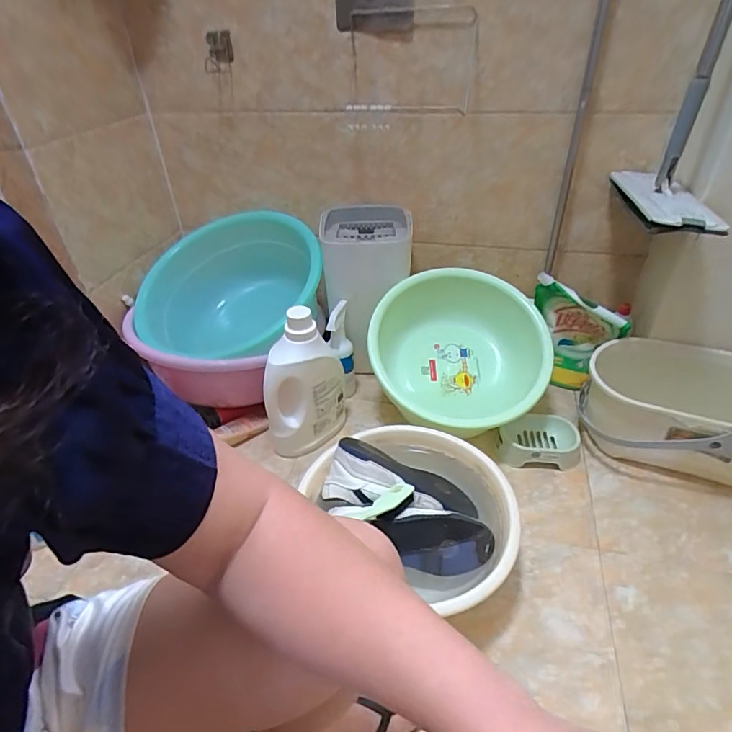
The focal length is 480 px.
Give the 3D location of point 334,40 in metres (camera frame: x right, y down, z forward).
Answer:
(-0.055, -0.572, 0.840)

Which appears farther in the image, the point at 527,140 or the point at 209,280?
the point at 209,280

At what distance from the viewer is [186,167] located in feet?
3.61

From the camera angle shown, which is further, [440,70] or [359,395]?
[359,395]

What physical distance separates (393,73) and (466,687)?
975 mm

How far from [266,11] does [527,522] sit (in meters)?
1.02

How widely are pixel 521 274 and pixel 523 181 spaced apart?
8.87 inches

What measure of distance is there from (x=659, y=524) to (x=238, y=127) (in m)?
1.15

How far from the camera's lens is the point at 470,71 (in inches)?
34.83

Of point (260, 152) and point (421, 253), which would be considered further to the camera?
point (421, 253)

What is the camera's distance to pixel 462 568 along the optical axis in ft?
2.36

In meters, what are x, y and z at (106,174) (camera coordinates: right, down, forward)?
(-0.574, -0.423, 1.056)

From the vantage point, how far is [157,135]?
1.06m

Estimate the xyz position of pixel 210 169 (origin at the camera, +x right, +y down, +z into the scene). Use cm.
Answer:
(-35.9, -45.4, 110.5)

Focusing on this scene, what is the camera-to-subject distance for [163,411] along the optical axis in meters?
0.26

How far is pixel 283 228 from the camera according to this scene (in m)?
1.09

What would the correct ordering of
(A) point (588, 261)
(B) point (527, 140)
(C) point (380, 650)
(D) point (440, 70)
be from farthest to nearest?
1. (A) point (588, 261)
2. (B) point (527, 140)
3. (D) point (440, 70)
4. (C) point (380, 650)

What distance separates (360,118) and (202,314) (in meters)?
0.59

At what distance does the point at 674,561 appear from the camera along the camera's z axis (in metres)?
0.80

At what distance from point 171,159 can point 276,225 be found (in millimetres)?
290

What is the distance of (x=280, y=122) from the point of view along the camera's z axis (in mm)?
1016

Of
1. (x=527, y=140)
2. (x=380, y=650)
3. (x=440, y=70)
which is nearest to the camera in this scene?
(x=380, y=650)

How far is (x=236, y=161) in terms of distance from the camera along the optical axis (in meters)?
1.09
